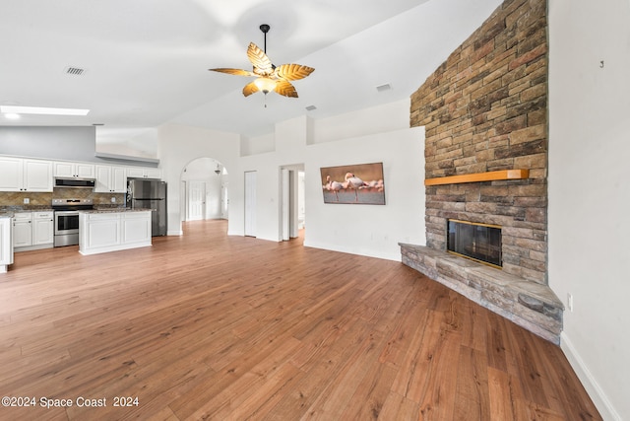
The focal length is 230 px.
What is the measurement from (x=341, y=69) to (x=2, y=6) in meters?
3.69

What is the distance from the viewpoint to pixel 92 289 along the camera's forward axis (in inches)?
120

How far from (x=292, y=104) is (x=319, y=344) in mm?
4773

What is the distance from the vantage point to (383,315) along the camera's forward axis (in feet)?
7.94

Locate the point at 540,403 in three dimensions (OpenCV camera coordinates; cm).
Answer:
(134, 115, 139)

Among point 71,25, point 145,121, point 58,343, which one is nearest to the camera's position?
point 58,343

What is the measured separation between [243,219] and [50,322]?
546cm

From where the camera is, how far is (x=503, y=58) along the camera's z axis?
2770mm

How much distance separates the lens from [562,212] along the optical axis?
202 cm

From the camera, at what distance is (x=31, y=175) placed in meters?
5.31

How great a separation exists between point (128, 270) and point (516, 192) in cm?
555

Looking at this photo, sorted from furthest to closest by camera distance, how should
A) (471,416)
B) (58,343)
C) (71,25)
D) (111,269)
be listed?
(111,269)
(71,25)
(58,343)
(471,416)

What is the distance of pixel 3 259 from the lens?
3582mm

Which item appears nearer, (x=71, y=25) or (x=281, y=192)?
(x=71, y=25)

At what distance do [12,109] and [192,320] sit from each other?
18.5 ft

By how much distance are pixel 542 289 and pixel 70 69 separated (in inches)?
241

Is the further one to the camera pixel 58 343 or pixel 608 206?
pixel 58 343

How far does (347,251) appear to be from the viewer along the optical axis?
528 centimetres

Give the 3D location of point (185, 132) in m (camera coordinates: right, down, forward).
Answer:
(-3.98, -2.39, 7.20)

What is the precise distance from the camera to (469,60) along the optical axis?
3244mm

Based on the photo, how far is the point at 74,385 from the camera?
150 cm

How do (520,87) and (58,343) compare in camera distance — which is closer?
(58,343)

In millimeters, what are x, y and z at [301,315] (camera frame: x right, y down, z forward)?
(-138, 1082, 2428)
